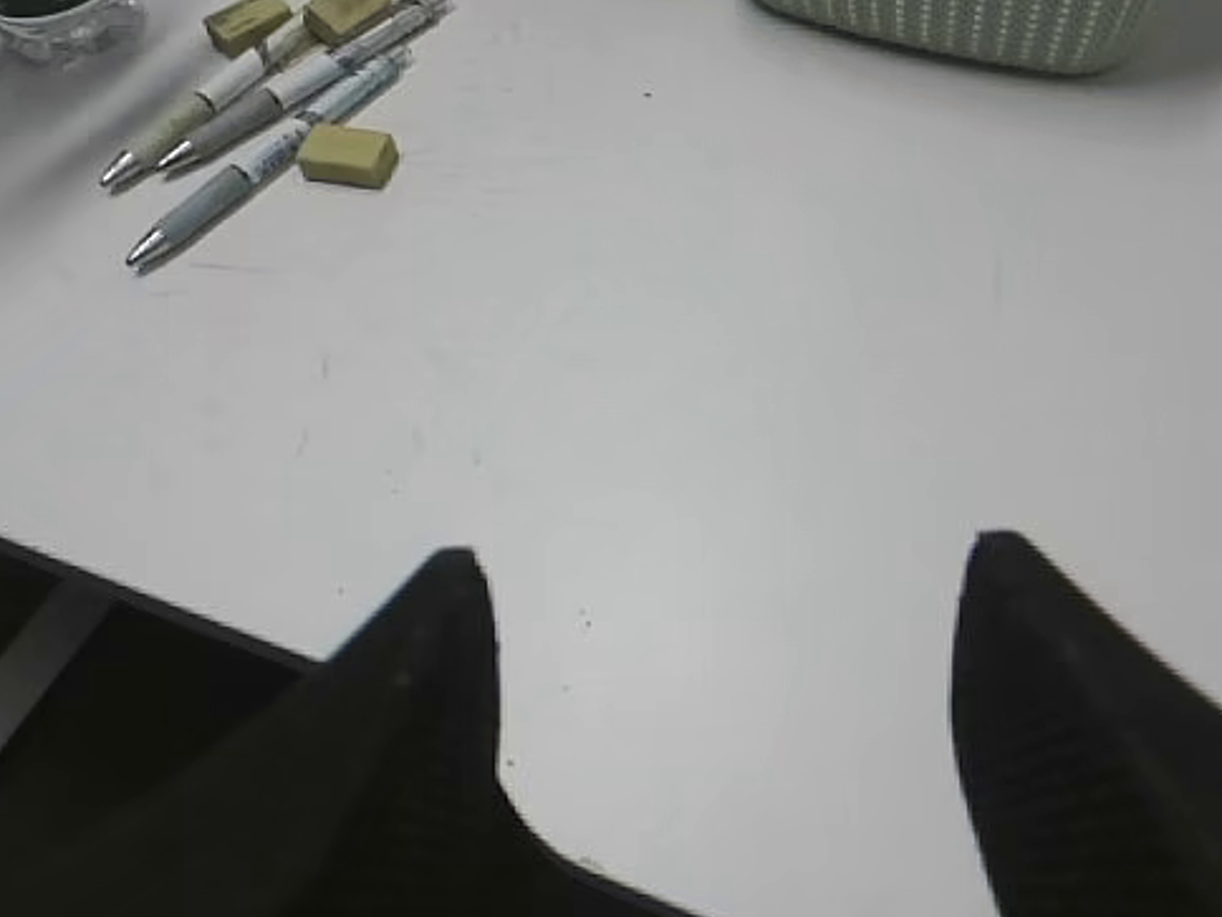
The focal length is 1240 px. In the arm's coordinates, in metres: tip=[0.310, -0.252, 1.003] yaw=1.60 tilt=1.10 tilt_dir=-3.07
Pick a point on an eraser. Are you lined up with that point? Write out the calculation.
Eraser: at (339, 155)
Where the gripper would land if lowered vertically: below the picture
Error right in the picture ~ -0.162 m
Error up in the picture ~ 0.315 m
Picture right, in the arm's axes = (cos(yaw), sin(yaw)) = (cos(1.60), sin(1.60)) = (-0.029, 1.000)
Picture up, in the arm's axes = (-sin(yaw), cos(yaw)) = (-1.000, -0.029)
Move = error right * picture right + error up * picture up = -0.162 * (-0.029, 1.000) + 0.315 * (-1.000, -0.029) = (-0.310, -0.171) m
Target = tip + move = (0.310, -0.252) + (-0.310, -0.171) = (0.000, -0.423) m
Distance to move = sqrt((-0.310)**2 + (-0.171)**2) = 0.354 m
Lined up (within 0.02 m)? 0.354 >= 0.02, so no
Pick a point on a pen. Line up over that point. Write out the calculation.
Pen: at (271, 155)
Where the gripper would land if lowered vertically: below the picture
Error right in the picture ~ -0.192 m
Error up in the picture ~ 0.323 m
Picture right, in the arm's axes = (cos(yaw), sin(yaw)) = (cos(1.60), sin(1.60)) = (-0.029, 1.000)
Picture up, in the arm's axes = (-sin(yaw), cos(yaw)) = (-1.000, -0.029)
Move = error right * picture right + error up * picture up = -0.192 * (-0.029, 1.000) + 0.323 * (-1.000, -0.029) = (-0.317, -0.201) m
Target = tip + move = (0.310, -0.252) + (-0.317, -0.201) = (-0.007, -0.453) m
Distance to move = sqrt((-0.317)**2 + (-0.201)**2) = 0.375 m
Lined up already (within 0.02 m)? 0.375 >= 0.02, so no
